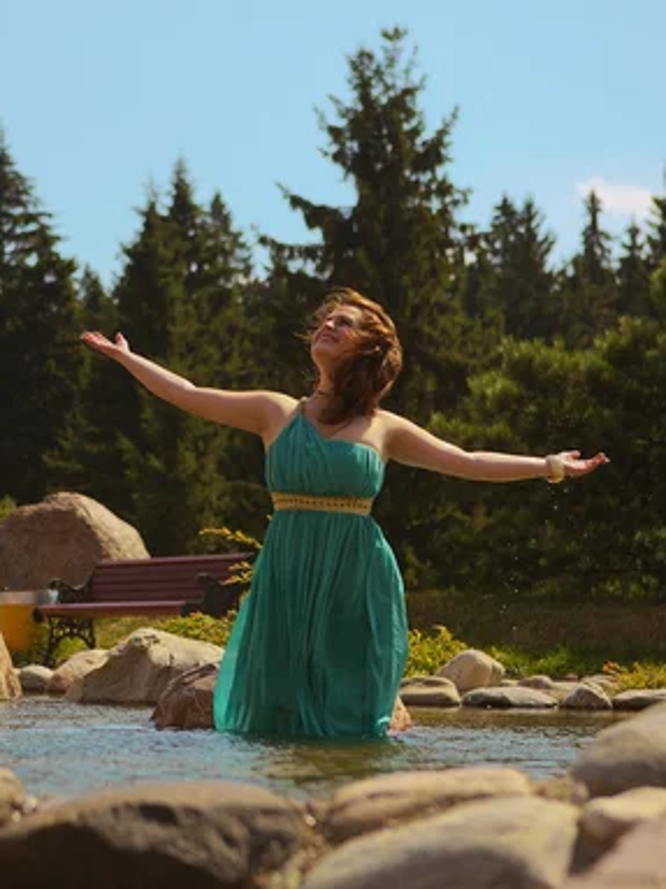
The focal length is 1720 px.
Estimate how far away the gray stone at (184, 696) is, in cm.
723.8
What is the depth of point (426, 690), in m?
10.20
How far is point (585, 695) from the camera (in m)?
10.11
